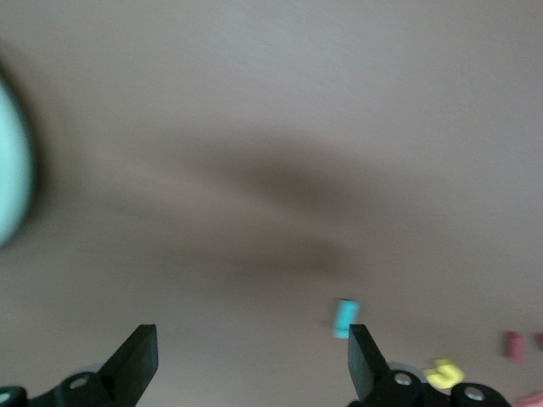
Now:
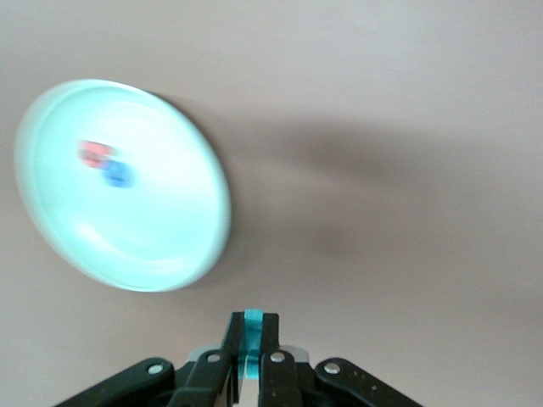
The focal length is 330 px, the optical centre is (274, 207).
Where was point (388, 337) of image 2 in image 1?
[220, 333]
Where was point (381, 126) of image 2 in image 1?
[212, 104]
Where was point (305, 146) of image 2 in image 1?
[134, 114]
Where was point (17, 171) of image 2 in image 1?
out of view
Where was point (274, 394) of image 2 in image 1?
on the gripper
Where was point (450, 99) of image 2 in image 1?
[279, 85]
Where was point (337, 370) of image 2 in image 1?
on the gripper
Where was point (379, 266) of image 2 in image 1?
[210, 255]
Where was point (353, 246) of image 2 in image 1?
[184, 231]
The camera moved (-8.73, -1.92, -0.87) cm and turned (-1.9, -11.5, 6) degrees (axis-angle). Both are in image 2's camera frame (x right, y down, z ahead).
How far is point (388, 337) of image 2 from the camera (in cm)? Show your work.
Same point in image 1: (220, 333)
Lens distortion: small
With the camera's turn undone = (220, 333) rotated by (1.9, 11.5, -6) degrees = (299, 321)
Parallax in x = 299 − 388 = -89 px
Pixels from centre = 299 − 274 = 25 px
Depth = (focal length × move right − pixels from centre × move ahead) ÷ parallax = (330 × (-8.73) − 25 × (-0.87)) ÷ (-89) = (-2880.9 − (-21.75)) ÷ (-89) = -2859.15 ÷ (-89) = 32.1 cm
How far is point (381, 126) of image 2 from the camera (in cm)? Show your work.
Same point in image 1: (212, 104)
Lens distortion: small
With the camera's turn undone = (212, 104) rotated by (1.9, 11.5, -6) degrees = (268, 98)
Parallax in x = 268 − 381 = -113 px
Pixels from centre = 268 − 274 = -6 px
Depth = (focal length × move right − pixels from centre × move ahead) ÷ parallax = (330 × (-8.73) − (-6) × (-0.87)) ÷ (-113) = (-2880.9 − 5.22) ÷ (-113) = -2886.12 ÷ (-113) = 25.5 cm
